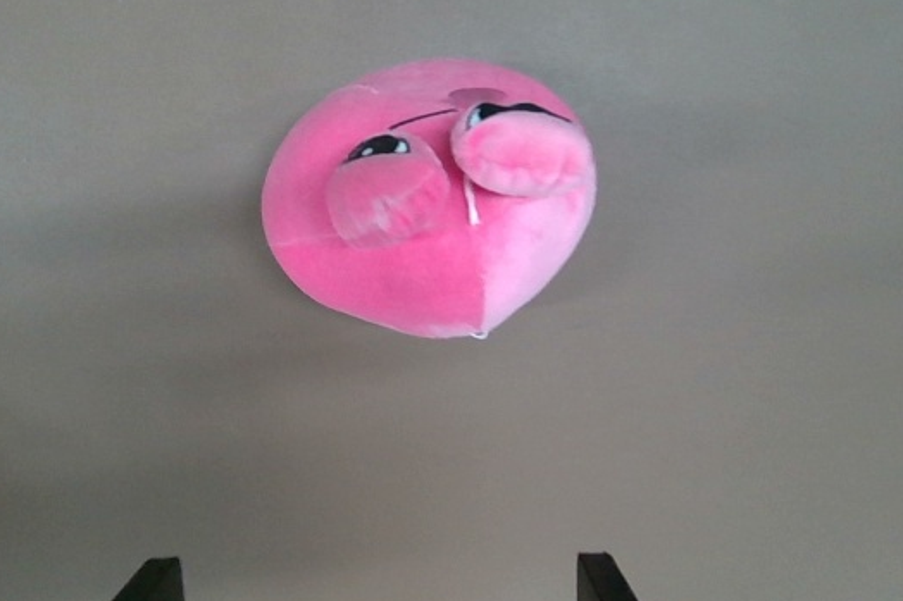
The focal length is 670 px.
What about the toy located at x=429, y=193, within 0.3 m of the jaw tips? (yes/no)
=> Yes.
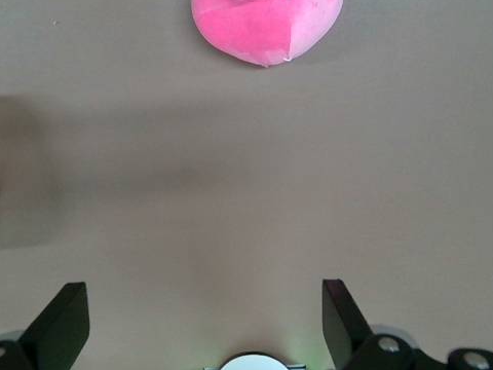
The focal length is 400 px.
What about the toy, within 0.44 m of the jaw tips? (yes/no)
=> Yes.
